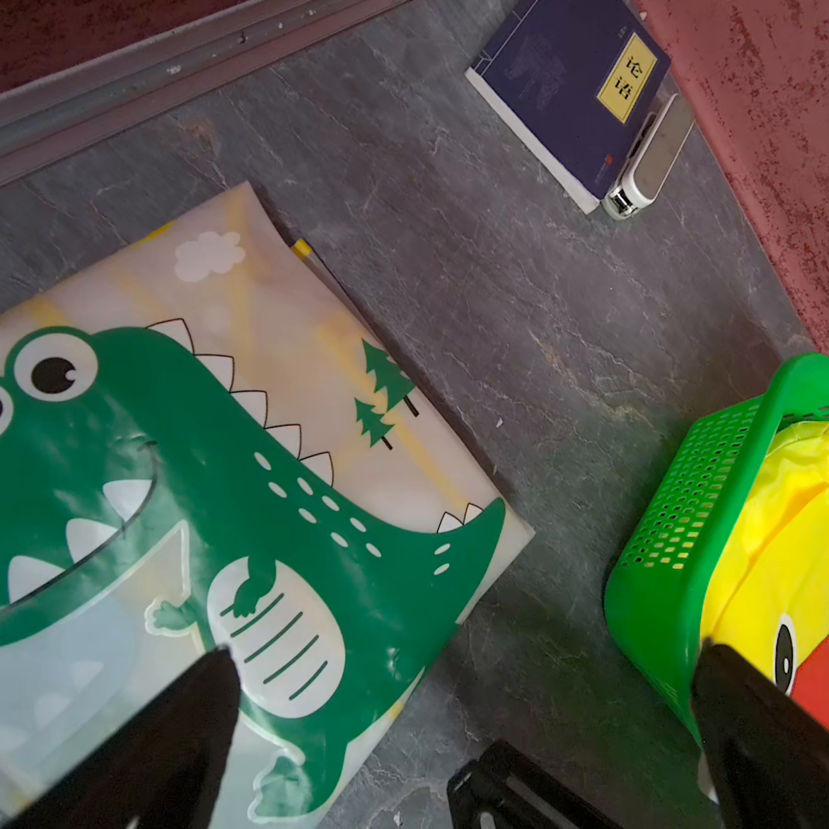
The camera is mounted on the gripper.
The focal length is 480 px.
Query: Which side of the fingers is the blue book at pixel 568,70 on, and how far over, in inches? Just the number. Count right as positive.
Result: 3.1
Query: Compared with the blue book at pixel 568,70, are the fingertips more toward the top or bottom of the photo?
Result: bottom
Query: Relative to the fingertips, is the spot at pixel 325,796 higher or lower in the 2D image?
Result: lower
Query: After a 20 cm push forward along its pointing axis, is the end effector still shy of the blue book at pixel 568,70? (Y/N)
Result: Y
